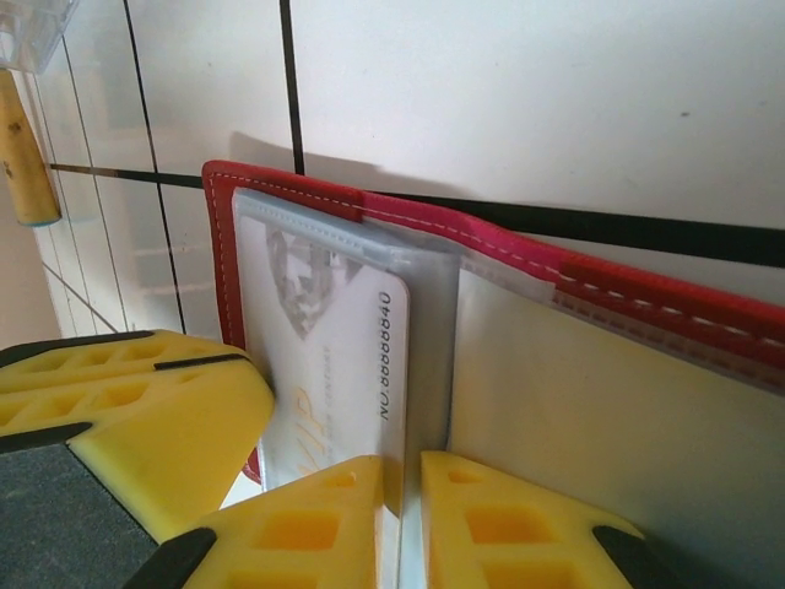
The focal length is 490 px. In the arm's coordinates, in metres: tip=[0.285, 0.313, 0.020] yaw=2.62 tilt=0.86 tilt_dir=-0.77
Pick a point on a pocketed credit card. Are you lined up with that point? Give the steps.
Pocketed credit card: pixel (328, 313)
Where the gripper would land, going straight down: (402, 478)
Offset right in the image ~ -0.016 m
Offset up in the image ~ 0.030 m
Image right, in the arm's axes = (cos(yaw), sin(yaw)) = (cos(2.62), sin(2.62)) = (-0.867, 0.498)
Image up, in the arm's axes = (-sin(yaw), cos(yaw)) = (-0.498, -0.867)
Move = offset right * image right + offset up * image up = -0.016 * (-0.867, 0.498) + 0.030 * (-0.498, -0.867) = (-0.001, -0.034) m
Goal = tip + move = (0.285, 0.313) + (-0.001, -0.034) = (0.284, 0.279) m
Length of the move = sqrt((-0.001)**2 + (-0.034)**2) = 0.034 m
Lined up (within 0.02 m)? 0.034 >= 0.02, so no
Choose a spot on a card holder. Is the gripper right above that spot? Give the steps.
Card holder: pixel (622, 387)
Where the gripper would land, going straight down: (402, 478)
Offset right in the image ~ 0.036 m
Offset up in the image ~ 0.029 m
Image right, in the arm's axes = (cos(yaw), sin(yaw)) = (cos(2.62), sin(2.62)) = (-0.867, 0.498)
Image up, in the arm's axes = (-sin(yaw), cos(yaw)) = (-0.498, -0.867)
Move = offset right * image right + offset up * image up = 0.036 * (-0.867, 0.498) + 0.029 * (-0.498, -0.867) = (-0.046, -0.007) m
Goal = tip + move = (0.285, 0.313) + (-0.046, -0.007) = (0.239, 0.306) m
Length of the move = sqrt((-0.046)**2 + (-0.007)**2) = 0.047 m
Lined up (within 0.02 m)? 0.047 >= 0.02, so no
